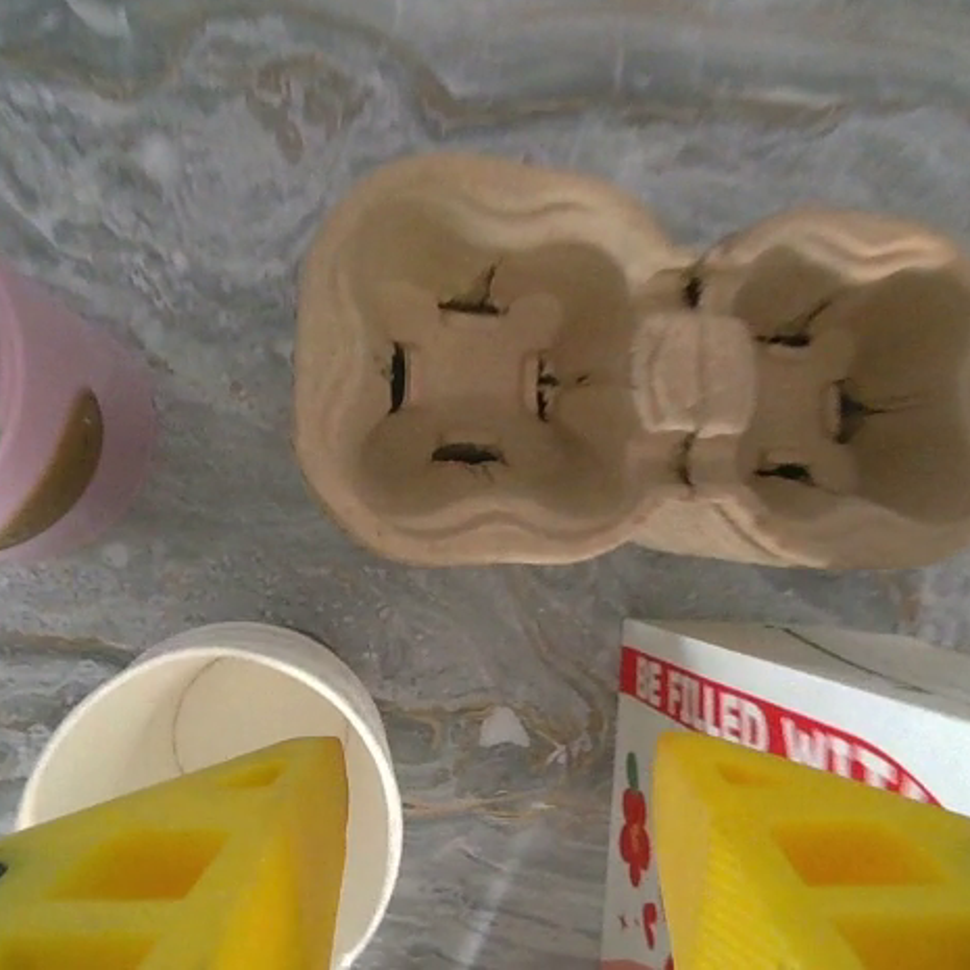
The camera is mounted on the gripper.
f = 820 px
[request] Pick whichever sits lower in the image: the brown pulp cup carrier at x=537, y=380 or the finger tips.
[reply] the finger tips
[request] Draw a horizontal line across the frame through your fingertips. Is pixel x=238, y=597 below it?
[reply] no
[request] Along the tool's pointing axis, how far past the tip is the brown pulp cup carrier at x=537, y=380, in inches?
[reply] 6.8 in
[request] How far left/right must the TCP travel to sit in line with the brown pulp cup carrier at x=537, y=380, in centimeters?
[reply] 1.3 cm to the right
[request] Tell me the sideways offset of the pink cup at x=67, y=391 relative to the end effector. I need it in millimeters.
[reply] 128 mm to the left
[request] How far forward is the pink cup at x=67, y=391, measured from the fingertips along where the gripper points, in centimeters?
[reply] 16.0 cm
